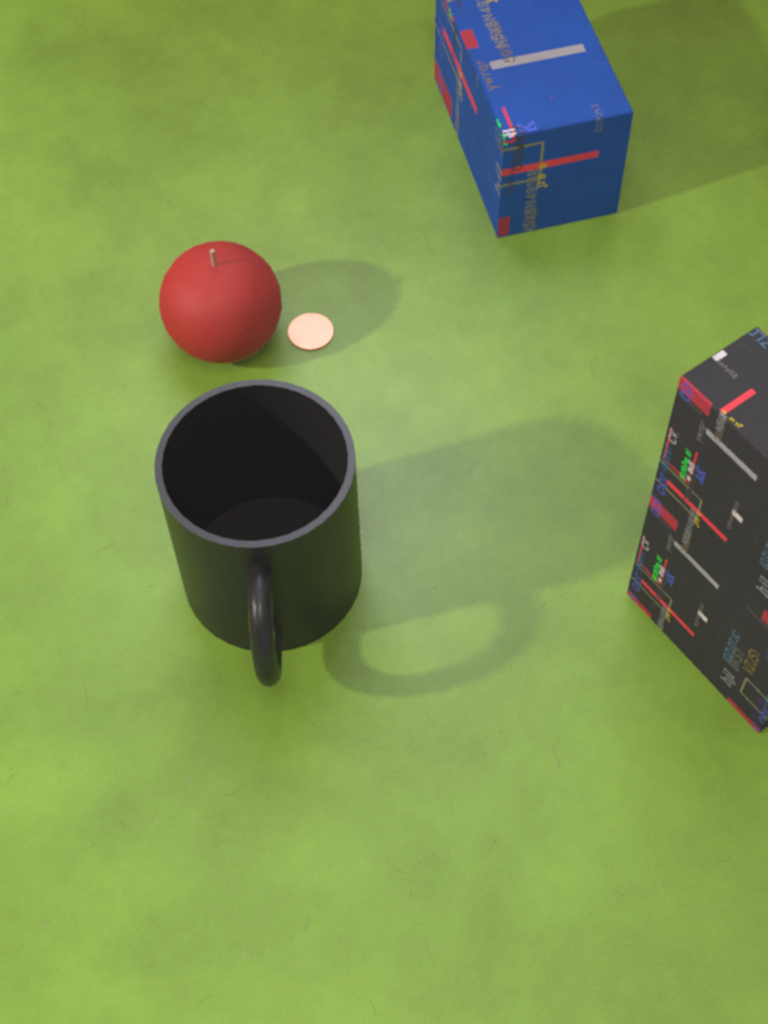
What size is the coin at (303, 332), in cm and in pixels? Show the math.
Actual span ≈ 2.3 cm
Endpoints: (288, 332), (333, 332)
Span in pixels = 333 - 288 = 45 px
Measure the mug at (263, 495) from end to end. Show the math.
Actual span ≈ 12.3 cm
Endpoints: (233, 382), (303, 645)
Span in pixels = sqrt((303 - 233)^2 + (645 - 382)^2) = 272 px
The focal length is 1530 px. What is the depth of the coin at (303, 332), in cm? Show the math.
Depth = focal length * actual span / span in pixels = 1530 * 2.3 / 45 = 78.2 cm
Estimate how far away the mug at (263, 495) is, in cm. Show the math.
Depth = focal length * actual span / span in pixels = 1530 * 12.3 / 272 = 69.2 cm
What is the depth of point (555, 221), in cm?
81.2
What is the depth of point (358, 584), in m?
0.697
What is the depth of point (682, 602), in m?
0.655
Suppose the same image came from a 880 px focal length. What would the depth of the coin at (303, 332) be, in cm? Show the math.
Depth = focal length * actual span / span in pixels = 880 * 2.3 / 45 = 45.0 cm
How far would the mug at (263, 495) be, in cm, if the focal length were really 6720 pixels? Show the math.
Depth = focal length * actual span / span in pixels = 6720 * 12.3 / 272 = 303.9 cm
